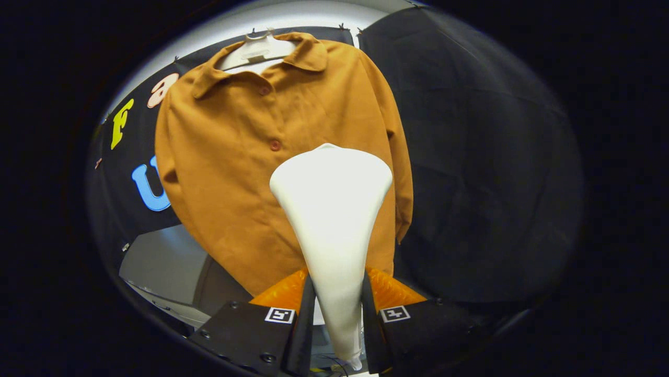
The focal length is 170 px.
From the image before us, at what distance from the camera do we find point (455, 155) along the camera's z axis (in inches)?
20.74

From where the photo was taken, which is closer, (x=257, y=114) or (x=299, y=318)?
(x=299, y=318)

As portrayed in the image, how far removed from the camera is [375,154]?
27.3 cm

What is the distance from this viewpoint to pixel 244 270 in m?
0.256

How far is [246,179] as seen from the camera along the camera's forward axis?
9.25 inches

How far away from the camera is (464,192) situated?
1.745 feet

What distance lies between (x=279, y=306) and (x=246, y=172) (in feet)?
0.726

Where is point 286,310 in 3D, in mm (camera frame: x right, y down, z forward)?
(-27, 70, 68)

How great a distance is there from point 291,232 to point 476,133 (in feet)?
2.189

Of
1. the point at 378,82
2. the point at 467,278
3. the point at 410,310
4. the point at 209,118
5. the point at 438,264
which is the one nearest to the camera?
the point at 410,310

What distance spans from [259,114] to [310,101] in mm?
79

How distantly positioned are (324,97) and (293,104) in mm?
48

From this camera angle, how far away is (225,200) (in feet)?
0.763

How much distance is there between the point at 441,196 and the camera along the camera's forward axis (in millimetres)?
628

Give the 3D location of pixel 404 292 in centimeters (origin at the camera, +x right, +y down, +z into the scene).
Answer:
(4.2, 7.1, 8.8)

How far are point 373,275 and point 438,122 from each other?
0.693 metres

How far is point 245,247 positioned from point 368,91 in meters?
0.376

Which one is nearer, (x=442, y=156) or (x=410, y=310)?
(x=410, y=310)

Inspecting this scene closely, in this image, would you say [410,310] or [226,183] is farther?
[226,183]

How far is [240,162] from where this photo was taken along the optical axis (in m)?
0.224

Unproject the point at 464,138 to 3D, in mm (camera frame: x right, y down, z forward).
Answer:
(462, -239, 466)

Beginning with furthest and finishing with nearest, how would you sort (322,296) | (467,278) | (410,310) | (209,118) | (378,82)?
(467,278) > (378,82) > (209,118) > (322,296) > (410,310)

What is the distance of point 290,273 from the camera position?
29.8cm
